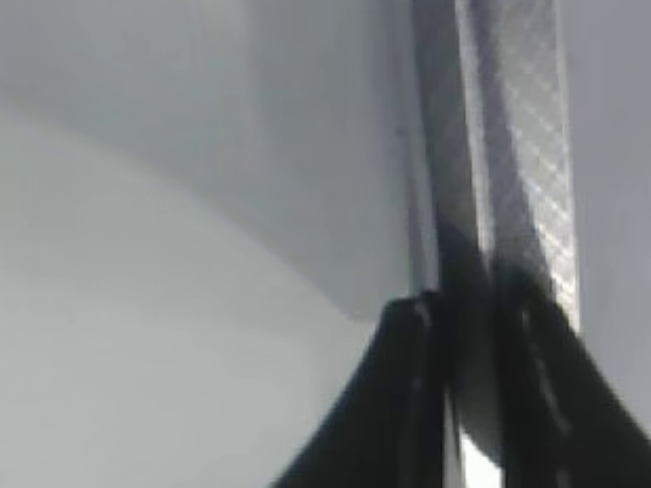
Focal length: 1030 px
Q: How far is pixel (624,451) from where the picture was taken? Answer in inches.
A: Approximately 3.4 in
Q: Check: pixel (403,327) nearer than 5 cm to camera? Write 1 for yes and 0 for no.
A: 0
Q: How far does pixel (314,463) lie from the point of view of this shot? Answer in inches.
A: Approximately 3.4 in
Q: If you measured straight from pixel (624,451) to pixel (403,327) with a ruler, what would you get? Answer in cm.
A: Approximately 3.0 cm
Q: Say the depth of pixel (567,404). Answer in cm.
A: Approximately 9.3 cm
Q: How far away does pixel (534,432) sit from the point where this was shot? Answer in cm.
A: Approximately 9.3 cm
